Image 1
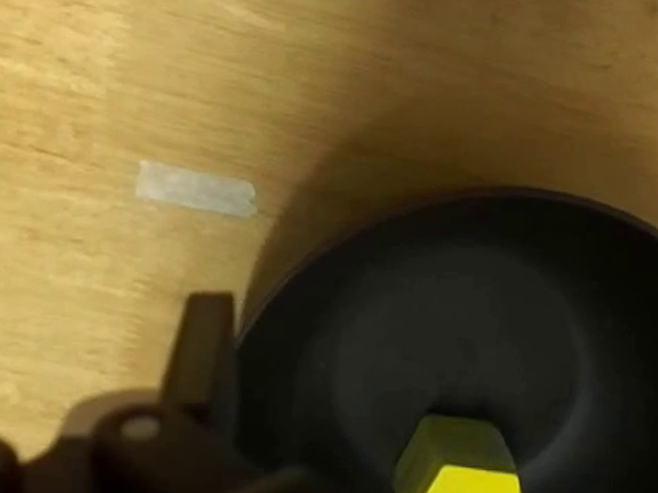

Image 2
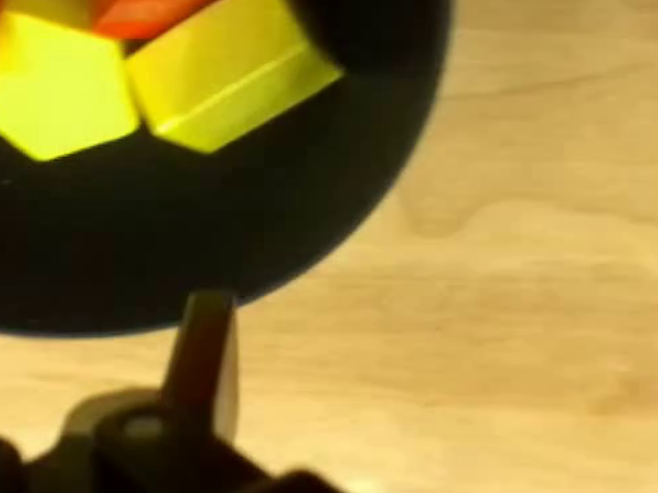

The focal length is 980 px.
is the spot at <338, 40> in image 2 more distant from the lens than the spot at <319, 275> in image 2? no
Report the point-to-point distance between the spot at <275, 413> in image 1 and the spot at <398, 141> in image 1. approx 101 millimetres
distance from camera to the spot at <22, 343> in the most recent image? I'd say 335 millimetres.
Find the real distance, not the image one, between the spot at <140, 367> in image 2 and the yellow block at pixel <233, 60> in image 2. Around 169 millimetres, point to point.
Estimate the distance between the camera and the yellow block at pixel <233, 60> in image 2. Somewhere near 200 millimetres.
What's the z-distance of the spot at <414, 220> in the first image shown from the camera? Somewhere near 315 millimetres.
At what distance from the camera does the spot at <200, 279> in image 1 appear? Looks like 345 millimetres.
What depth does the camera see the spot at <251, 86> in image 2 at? The camera is 203 millimetres from the spot at <251, 86> in image 2.
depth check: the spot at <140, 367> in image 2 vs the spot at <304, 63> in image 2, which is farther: Looks like the spot at <140, 367> in image 2.
